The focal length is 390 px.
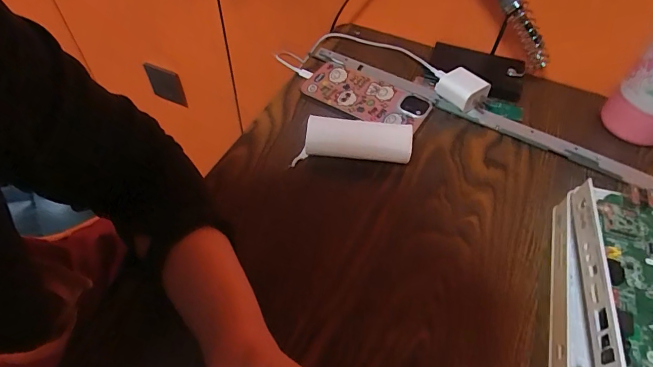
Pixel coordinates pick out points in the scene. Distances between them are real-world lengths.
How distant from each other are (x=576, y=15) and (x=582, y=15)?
18 mm

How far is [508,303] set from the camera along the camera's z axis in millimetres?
306

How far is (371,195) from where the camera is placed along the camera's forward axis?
362mm

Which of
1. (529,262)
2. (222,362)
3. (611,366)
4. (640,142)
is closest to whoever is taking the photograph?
(222,362)

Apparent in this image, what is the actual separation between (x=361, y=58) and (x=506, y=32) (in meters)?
0.161

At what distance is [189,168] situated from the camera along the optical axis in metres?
0.322

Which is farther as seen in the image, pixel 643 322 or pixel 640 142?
pixel 640 142

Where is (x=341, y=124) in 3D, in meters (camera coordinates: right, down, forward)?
(0.015, -0.057, 0.375)

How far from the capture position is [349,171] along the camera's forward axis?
0.377 m

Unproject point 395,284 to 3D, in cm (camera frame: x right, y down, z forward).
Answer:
(5.5, 8.0, 31.1)

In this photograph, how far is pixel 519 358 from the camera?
11.15 inches

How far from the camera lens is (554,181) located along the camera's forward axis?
1.235 ft

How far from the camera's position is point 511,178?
378mm

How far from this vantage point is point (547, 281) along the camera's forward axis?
1.052ft

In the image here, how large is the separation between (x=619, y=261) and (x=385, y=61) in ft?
1.019

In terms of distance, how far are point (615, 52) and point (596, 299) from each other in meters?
0.466

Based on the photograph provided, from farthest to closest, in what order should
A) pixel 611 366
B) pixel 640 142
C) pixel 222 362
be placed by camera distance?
1. pixel 640 142
2. pixel 611 366
3. pixel 222 362

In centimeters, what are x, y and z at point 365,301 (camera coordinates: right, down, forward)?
(3.0, 9.2, 30.4)

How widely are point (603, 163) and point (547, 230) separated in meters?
0.104

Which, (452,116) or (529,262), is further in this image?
(452,116)

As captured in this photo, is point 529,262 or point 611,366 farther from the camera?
point 529,262

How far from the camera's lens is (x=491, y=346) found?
0.285 m

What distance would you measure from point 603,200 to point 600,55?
0.360 metres
